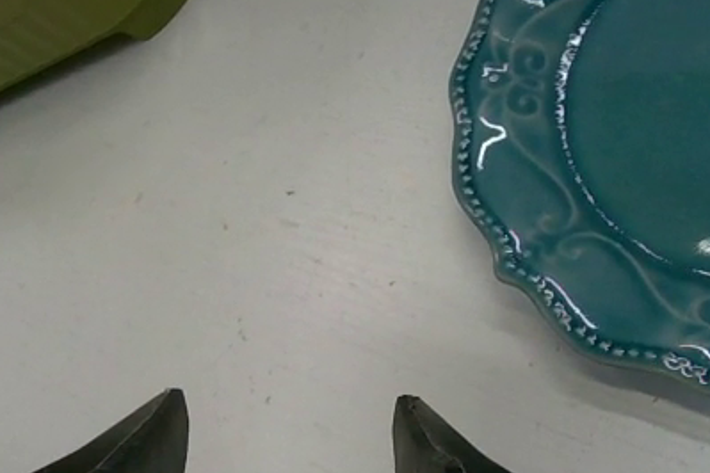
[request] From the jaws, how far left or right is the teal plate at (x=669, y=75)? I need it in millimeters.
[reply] right: 121 millimeters
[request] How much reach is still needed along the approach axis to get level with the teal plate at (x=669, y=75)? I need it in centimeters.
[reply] approximately 12.8 centimeters
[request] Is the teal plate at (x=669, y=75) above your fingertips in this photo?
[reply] yes
